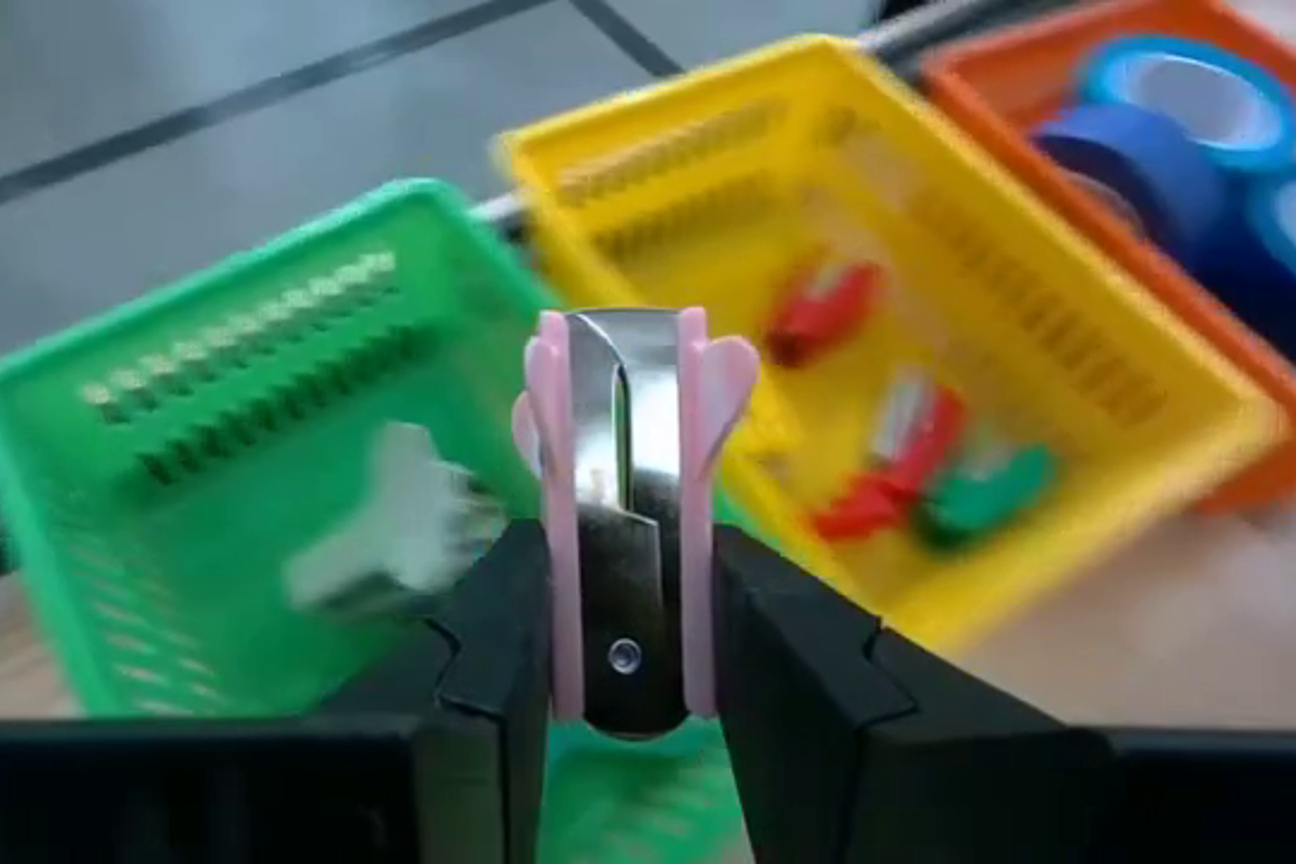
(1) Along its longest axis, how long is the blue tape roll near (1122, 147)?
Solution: 4.8 centimeters.
